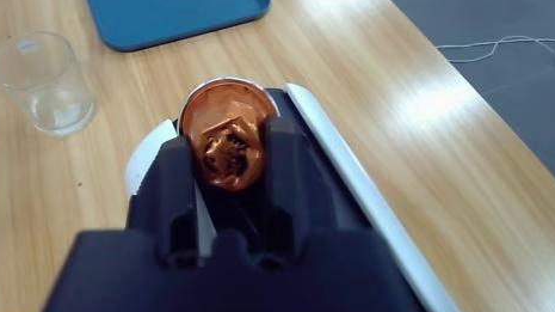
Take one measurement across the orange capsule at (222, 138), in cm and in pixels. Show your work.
True size ≈ 3.7 cm
Edge pixels: (212, 185), (236, 79)
Size in the image = √((236 - 212)² + (185 - 79)²) = 109 px
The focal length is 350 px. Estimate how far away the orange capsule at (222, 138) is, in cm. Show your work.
Distance from the camera = focal length × true size / size in the image = 350 × 3.7 / 109 = 11.9 cm
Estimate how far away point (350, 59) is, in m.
0.453
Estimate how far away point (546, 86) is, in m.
1.440
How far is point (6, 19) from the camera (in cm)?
46.1
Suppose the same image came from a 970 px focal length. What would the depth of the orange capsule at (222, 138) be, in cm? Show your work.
Distance from the camera = focal length × true size / size in the image = 970 × 3.7 / 109 = 32.9 cm
